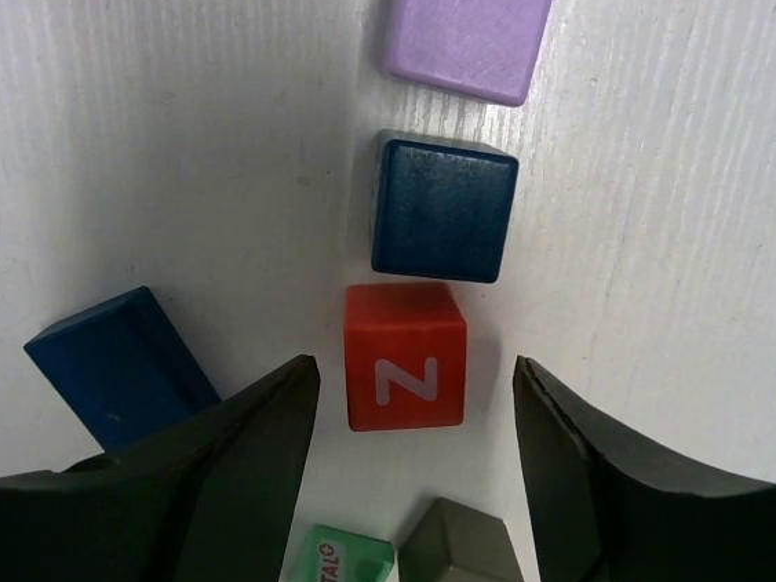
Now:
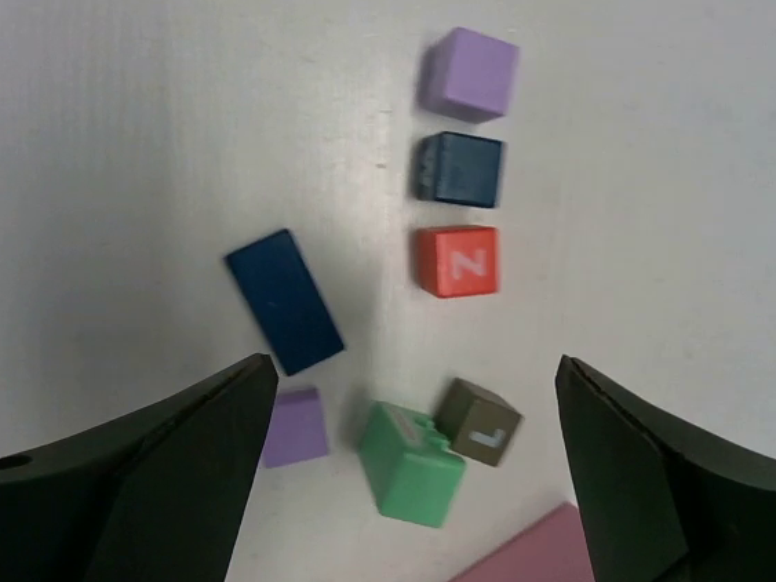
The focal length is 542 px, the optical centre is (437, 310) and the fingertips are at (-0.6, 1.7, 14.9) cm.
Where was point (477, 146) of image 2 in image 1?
[462, 169]
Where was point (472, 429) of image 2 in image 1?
out of view
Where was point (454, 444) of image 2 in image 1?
out of view
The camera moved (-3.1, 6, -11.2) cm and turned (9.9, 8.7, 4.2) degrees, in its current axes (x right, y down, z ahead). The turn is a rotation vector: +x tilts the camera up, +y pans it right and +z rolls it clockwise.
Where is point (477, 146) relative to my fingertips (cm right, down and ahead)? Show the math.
In image 1: (462, 169)
Lens distortion: small
Without the rotation = (462, 169) rotated by (-9.9, -8.7, -4.2) degrees = (373, 267)
Shift in y = 267 - 146 = 121 px
Pixels from centre = 267 - 310 = -43 px
Depth = (focal length × move down - pixels from centre × move ahead) / shift = (542 × 6 - (-43) × (-11.2)) / 121 = (3252 - 481.6) / 121 = 2770.4 / 121 = 22.9 cm
Right of the camera = (x - centre x) × depth / focal length = (477 - 437) × 22.9 / 542 = 1.7 cm
Down from the camera = (y - centre y) × depth / focal length = (146 - 310) × 22.9 / 542 = -6.9 cm
Offset = (right, down, depth) - fingertips = (1.7, -6.9, 22.9) - (-0.6, 1.7, 14.9) = (2.3, -8.6, 8.0) cm
Between the fingers? no
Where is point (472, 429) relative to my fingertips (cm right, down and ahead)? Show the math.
In image 1: out of view, so can't triangulate
Estimated depth ≈ 25.5 cm
Right of the camera = (x - centre x) × depth / focal length = (472 - 437) × 25.5 / 542 = 1.6 cm
Down from the camera = (y - centre y) × depth / focal length = (429 - 310) × 25.5 / 542 = 5.6 cm
Offset = (right, down, depth) - fingertips = (1.6, 5.6, 25.5) - (-0.6, 1.7, 14.9) = (2.2, 3.9, 10.6) cm
Between the fingers? no
